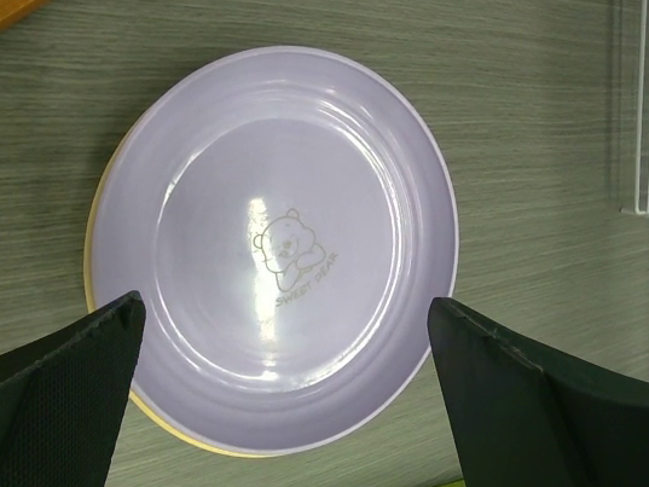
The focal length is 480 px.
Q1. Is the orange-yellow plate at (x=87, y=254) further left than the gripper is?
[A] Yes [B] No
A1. [A] Yes

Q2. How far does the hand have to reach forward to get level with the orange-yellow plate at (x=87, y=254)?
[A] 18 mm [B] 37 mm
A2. [B] 37 mm

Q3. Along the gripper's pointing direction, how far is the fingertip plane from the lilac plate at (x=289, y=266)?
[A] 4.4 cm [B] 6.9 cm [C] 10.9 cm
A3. [B] 6.9 cm

